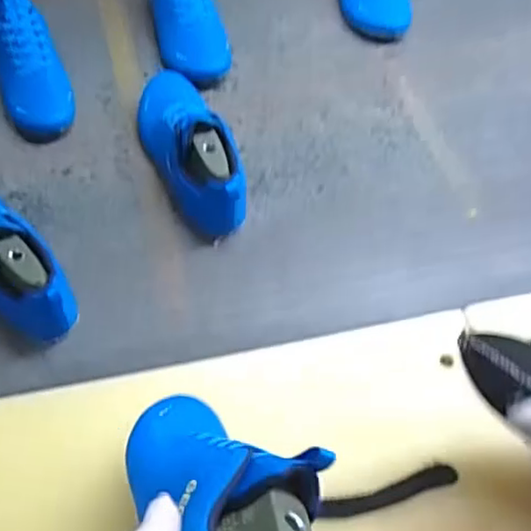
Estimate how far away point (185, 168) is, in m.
0.718
